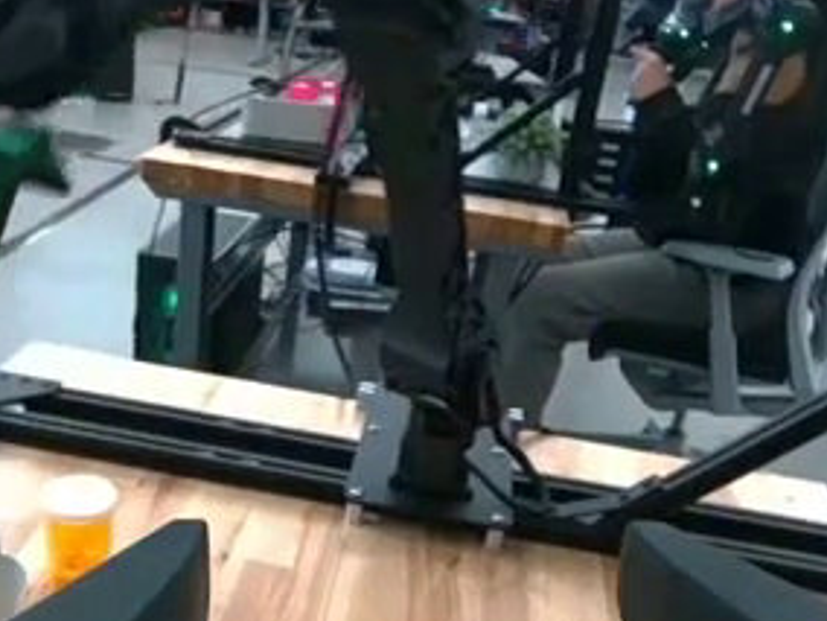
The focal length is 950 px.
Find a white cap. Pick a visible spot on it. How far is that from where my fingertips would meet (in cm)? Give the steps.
Where the fingertips would meet: at (434, 568), depth ≈ 11.0 cm
White cap: at (80, 497), depth ≈ 58.8 cm
Ahead = object depth − fingertip depth = 58.8 − 11.0 = 47.8 cm
Right of the fingertips ≈ -17.6 cm
Down from the fingertips ≈ 3.9 cm
Distance = √(ahead² + right² + down²) = √(47.8² + (-17.6)² + 3.9²) = 51.1 cm
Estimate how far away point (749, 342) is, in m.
1.84
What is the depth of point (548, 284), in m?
1.82
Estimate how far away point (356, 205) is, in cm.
167.0
